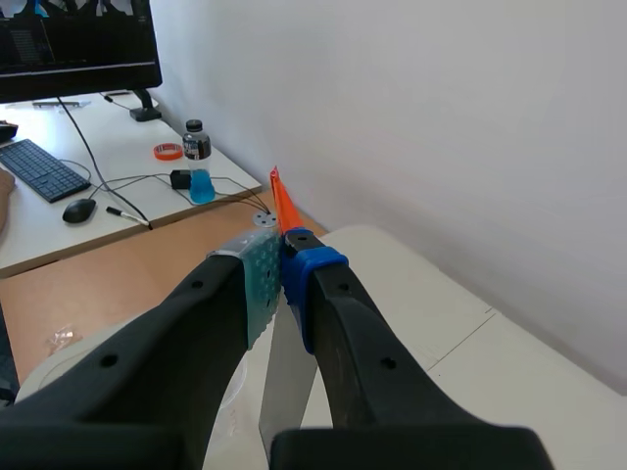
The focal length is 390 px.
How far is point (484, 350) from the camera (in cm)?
49.4
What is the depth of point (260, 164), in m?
1.177
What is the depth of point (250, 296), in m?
0.108
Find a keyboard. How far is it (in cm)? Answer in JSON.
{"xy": [31, 164], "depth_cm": 114.9}
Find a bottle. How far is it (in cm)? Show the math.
Pixel: (197, 144)
Edges: (193, 119), (205, 203)
Span in pixels = √((205 - 193)² + (203 - 119)²) = 85 px
True span ≈ 23.0 cm
Distance from the camera = focal length · true span / span in pixels = 390 · 23.0 / 85 = 105.5 cm
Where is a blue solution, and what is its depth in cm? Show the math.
Pixel: (201, 191)
Edges: (202, 169), (202, 203)
Span in pixels = 203 - 169 = 34 px
True span ≈ 9.2 cm
Distance from the camera = focal length · true span / span in pixels = 390 · 9.2 / 34 = 105.5 cm
